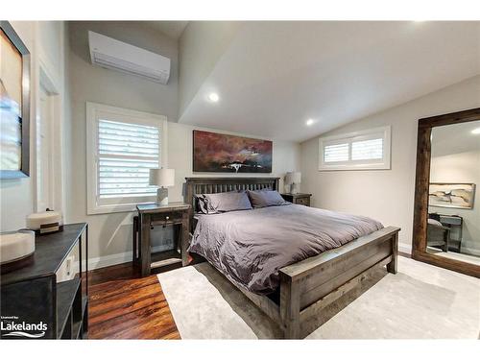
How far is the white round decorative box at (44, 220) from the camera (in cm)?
107.9
